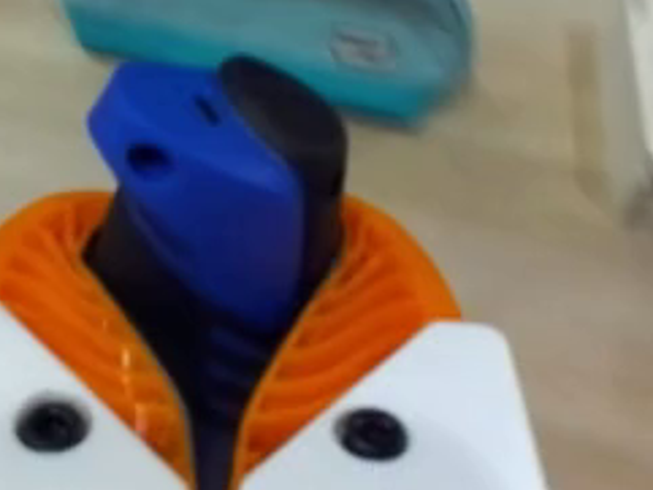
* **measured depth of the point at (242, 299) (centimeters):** 16.8
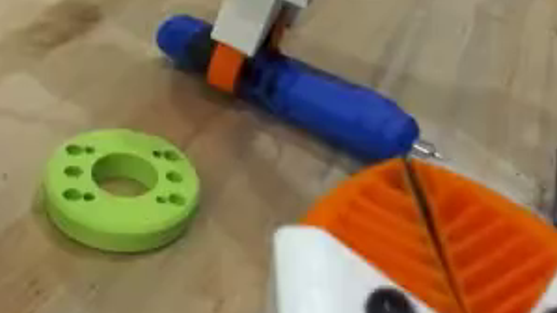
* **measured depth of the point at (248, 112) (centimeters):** 50.1
